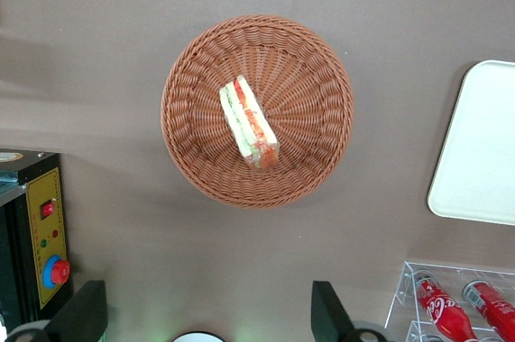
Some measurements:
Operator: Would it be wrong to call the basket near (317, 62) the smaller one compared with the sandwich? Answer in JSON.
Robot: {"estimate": "yes"}
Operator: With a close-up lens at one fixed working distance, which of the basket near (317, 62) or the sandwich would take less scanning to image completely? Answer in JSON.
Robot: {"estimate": "the sandwich"}
